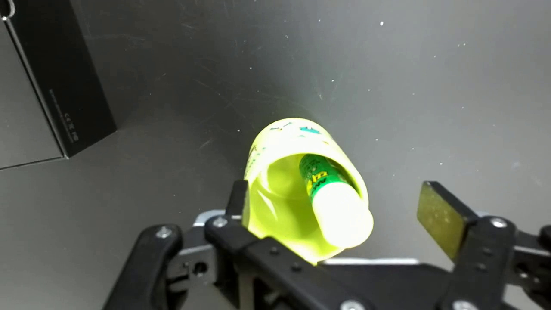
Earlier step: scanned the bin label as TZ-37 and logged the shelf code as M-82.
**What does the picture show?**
A robot gripper is over a dark surface, where a yellow-green cup holds a green and white tube, with a black box at the left.

**From the camera, how far is the surface at (399, 228)? Give it in inches.**
13.0

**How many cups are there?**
One cup

**Need depth of the surface at (363, 138) from the camera. Give it in inches.**
11.7

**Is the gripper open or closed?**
Open

**Would you say the cup at pixel (296, 137) lies more than 4 in from where the camera is? Reply YES or NO.**
YES

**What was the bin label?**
The bin label was TZ-37.

**Tell me by how much the surface at (311, 88) is farther from the camera than the surface at (306, 135). Give it in inches.**
1.8

